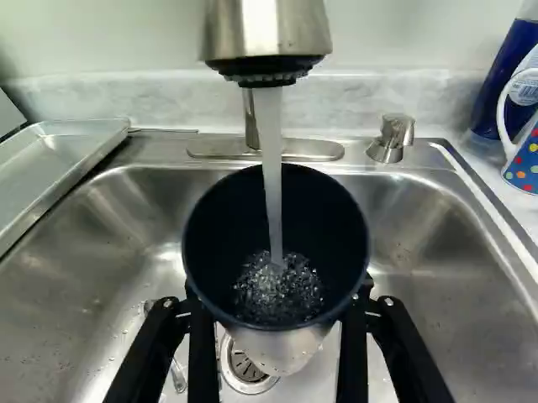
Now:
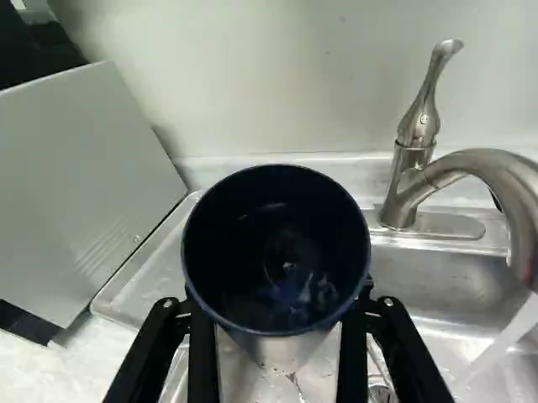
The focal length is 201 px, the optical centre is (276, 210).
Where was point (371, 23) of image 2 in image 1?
out of view
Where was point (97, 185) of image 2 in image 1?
out of view
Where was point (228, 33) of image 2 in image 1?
out of view
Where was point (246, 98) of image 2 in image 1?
out of view
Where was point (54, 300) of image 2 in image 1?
out of view
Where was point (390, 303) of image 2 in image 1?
on the gripper
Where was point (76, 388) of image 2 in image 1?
out of view
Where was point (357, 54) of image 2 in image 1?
out of view
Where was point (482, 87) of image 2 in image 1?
out of view
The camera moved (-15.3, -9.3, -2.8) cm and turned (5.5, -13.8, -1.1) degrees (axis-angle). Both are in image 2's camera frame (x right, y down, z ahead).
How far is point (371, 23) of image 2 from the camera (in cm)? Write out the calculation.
Match in image 1: out of view, so can't triangulate
Estimated depth ≈ 27.7 cm
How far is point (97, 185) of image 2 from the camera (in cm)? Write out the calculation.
Match in image 1: out of view, so can't triangulate
Estimated depth ≈ 33.6 cm
